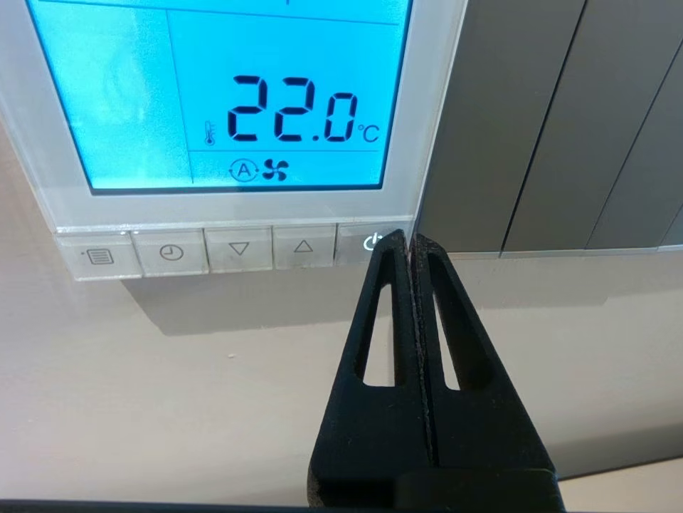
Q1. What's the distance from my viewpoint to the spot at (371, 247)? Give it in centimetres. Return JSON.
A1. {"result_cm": 12.0}

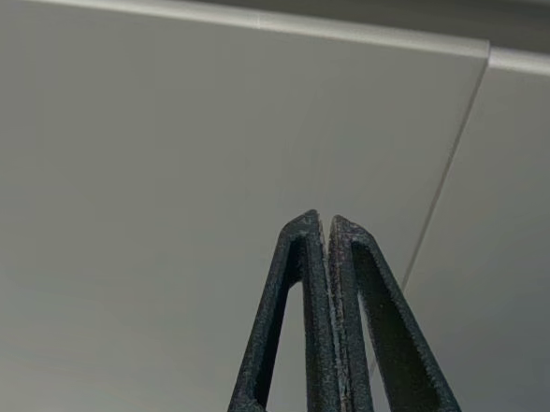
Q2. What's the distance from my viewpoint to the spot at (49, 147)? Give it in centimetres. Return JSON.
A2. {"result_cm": 30.5}

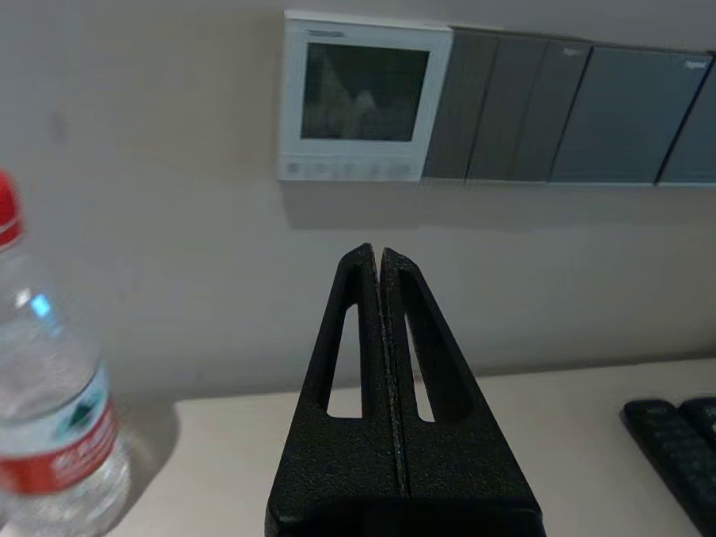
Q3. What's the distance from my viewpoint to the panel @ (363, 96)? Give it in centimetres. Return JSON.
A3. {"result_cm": 26.9}

